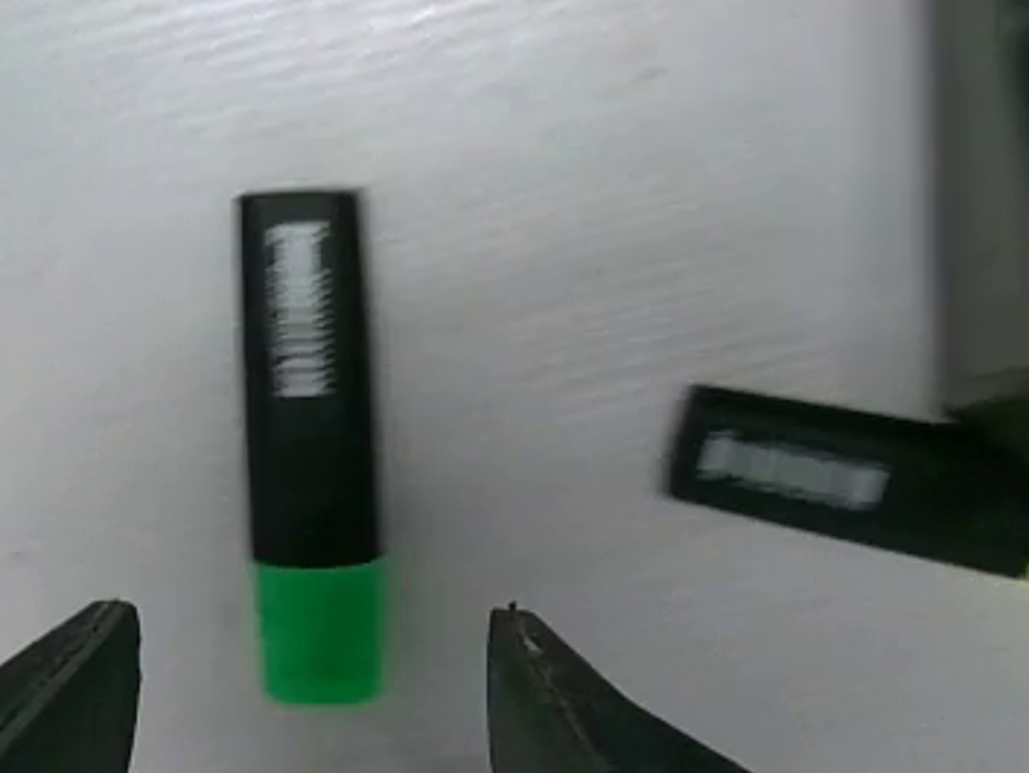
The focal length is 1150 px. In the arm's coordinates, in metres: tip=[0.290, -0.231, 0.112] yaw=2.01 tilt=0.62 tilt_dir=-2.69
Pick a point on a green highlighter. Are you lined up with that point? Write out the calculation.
Green highlighter: pixel (316, 479)
Spot straight below the gripper: (328, 483)
Offset right in the image ≈ -0.002 m
Offset up in the image ≈ 0.001 m
Image right, in the arm's axes = (cos(yaw), sin(yaw)) = (cos(2.01), sin(2.01)) = (-0.425, 0.905)
Image up, in the arm's axes = (-sin(yaw), cos(yaw)) = (-0.905, -0.425)
Move = offset right × image right + offset up × image up = -0.002 × (-0.425, 0.905) + 0.001 × (-0.905, -0.425) = (0.000, -0.002) m
Goal = tip + move = (0.290, -0.231) + (0.000, -0.002) = (0.290, -0.233) m
Length of the move = √(0.000² + (-0.002)²) = 0.002 m
Lined up (within 0.02 m)? 0.002 < 0.02, so yes
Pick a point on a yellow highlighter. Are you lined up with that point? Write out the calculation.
Yellow highlighter: pixel (896, 485)
Spot straight below the gripper: (328, 483)
Offset right in the image ≈ 0.110 m
Offset up in the image ≈ 0.001 m
Image right, in the arm's axes = (cos(yaw), sin(yaw)) = (cos(2.01), sin(2.01)) = (-0.425, 0.905)
Image up, in the arm's axes = (-sin(yaw), cos(yaw)) = (-0.905, -0.425)
Move = offset right × image right + offset up × image up = 0.110 × (-0.425, 0.905) + 0.001 × (-0.905, -0.425) = (-0.048, 0.099) m
Goal = tip + move = (0.290, -0.231) + (-0.048, 0.099) = (0.242, -0.132) m
Length of the move = √((-0.048)² + 0.099²) = 0.110 m
Lined up (within 0.02 m)? 0.110 ≥ 0.02, so no
